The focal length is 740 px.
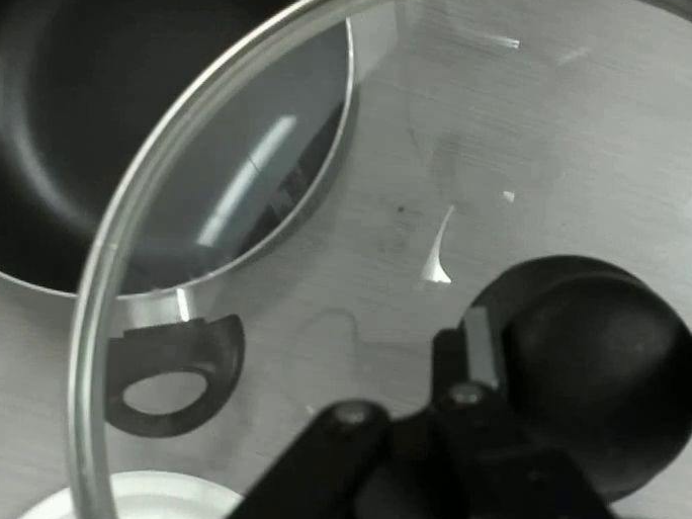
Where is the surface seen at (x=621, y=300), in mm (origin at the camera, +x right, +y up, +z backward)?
(58, -9, -150)

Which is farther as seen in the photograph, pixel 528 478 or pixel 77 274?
pixel 77 274

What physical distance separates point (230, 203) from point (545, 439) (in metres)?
0.112

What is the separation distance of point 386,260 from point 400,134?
37 mm

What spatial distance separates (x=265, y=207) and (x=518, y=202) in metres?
0.074

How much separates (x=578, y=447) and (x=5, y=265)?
1.164ft

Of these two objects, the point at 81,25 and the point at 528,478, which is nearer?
the point at 528,478

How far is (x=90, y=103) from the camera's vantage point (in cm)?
49.5

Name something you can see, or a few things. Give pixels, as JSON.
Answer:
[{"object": "lid", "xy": [599, 142]}]

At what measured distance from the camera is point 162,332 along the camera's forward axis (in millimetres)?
212

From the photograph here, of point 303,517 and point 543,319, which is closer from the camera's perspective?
point 303,517

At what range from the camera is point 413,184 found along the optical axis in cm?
21.8

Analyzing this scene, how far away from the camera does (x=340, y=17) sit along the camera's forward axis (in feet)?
0.710

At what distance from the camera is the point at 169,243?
0.211 m

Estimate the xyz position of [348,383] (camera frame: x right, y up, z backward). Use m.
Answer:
(0.001, -0.035, -0.212)

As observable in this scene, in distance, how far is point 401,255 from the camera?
0.216 meters

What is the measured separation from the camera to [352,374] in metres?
0.212

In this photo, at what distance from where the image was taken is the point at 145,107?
492 mm
